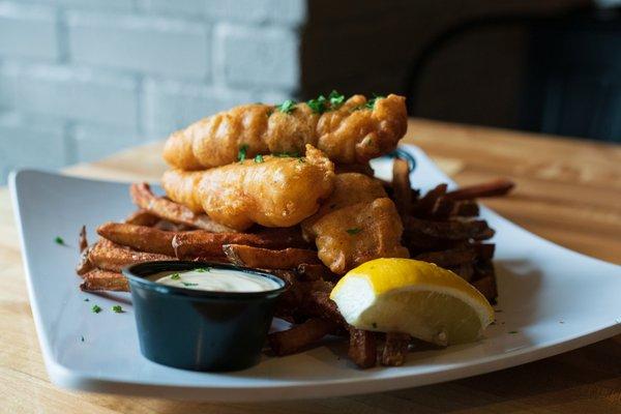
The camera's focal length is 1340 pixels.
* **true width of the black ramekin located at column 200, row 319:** 2.1 inches
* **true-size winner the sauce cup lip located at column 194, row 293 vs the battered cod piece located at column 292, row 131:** the battered cod piece
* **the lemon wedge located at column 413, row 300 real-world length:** 2.5 inches
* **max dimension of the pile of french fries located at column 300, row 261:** 7.3 inches
